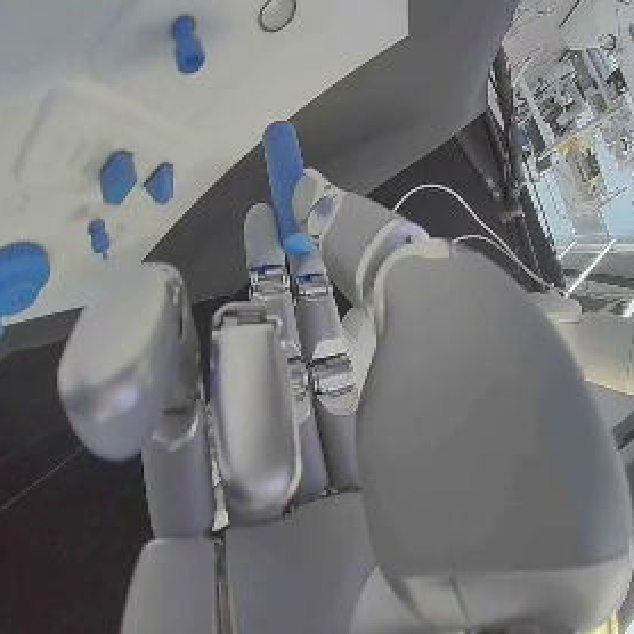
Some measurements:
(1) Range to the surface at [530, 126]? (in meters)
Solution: about 2.545 meters
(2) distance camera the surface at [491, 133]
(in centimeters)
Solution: about 62.1 centimeters
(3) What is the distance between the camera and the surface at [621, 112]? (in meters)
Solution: about 1.751 meters
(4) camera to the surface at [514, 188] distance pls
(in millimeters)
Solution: about 575 millimeters
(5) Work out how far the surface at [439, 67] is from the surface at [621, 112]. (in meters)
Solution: about 3.434 meters
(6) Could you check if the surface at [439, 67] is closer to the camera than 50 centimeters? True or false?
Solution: true
